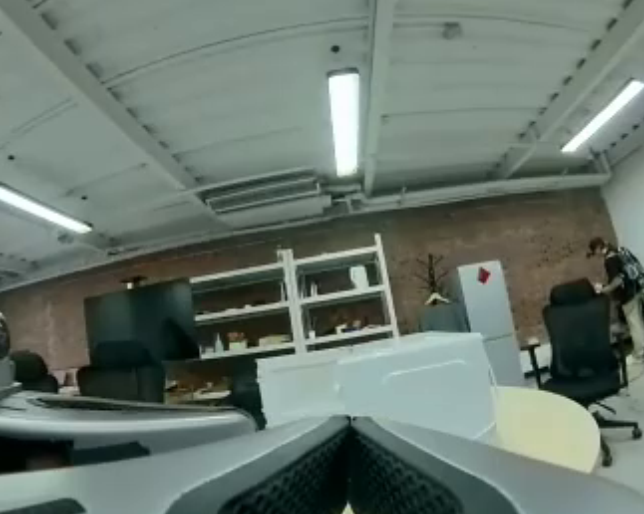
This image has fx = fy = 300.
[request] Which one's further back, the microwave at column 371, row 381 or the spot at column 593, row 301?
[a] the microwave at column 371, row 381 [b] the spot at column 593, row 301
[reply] b
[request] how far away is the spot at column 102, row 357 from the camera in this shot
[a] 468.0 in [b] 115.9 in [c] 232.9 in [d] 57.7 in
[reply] d
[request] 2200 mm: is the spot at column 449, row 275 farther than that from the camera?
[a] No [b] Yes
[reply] b
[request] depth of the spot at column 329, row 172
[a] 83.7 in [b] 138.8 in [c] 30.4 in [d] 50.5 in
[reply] b
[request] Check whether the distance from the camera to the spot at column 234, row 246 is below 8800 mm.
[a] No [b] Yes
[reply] b
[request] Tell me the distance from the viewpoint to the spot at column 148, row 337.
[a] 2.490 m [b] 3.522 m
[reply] a
